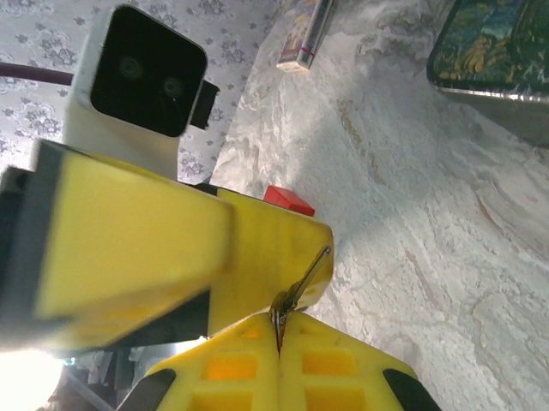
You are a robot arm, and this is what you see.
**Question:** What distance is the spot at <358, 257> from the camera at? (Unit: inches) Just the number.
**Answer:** 10.8

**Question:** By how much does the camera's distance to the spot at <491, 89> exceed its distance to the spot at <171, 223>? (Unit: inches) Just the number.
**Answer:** 2.0

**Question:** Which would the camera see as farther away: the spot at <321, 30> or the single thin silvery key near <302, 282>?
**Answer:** spot at <321, 30>

